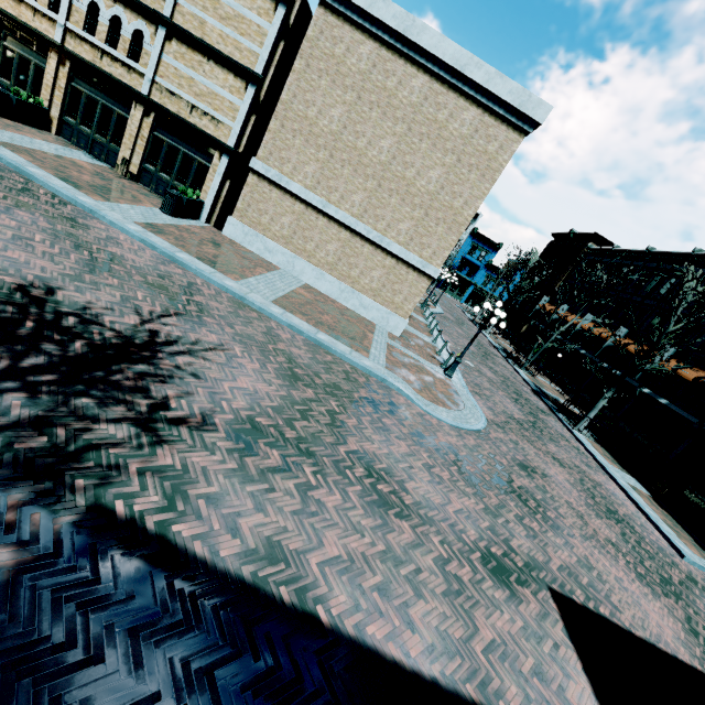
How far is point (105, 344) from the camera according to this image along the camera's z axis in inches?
234

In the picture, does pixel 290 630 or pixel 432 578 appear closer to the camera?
pixel 290 630

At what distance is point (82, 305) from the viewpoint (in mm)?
6516

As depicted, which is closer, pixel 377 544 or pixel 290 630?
pixel 290 630

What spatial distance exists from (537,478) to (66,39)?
79.5 ft

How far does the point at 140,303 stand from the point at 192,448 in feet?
13.9

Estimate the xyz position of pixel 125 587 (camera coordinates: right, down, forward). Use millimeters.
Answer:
(-2116, 2188, 3279)

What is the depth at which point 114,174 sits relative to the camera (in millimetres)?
15047

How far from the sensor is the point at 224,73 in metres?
14.1

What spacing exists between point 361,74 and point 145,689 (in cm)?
1731

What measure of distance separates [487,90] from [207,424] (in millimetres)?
15214

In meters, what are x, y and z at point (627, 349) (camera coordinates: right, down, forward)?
(20.22, -0.20, 25.94)

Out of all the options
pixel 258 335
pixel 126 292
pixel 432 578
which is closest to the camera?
pixel 432 578

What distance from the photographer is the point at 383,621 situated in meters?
4.30

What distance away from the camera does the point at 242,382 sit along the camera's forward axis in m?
7.07

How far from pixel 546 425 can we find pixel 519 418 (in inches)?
102

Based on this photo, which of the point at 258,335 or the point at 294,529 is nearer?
the point at 294,529

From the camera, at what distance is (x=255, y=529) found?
14.7 feet

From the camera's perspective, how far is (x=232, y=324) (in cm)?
905

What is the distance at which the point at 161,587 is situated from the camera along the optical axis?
135 inches

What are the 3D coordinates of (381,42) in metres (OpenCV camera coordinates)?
(1.09, -11.61, 13.20)

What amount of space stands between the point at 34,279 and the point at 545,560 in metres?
11.3

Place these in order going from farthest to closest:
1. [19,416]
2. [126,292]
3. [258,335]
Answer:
[258,335], [126,292], [19,416]
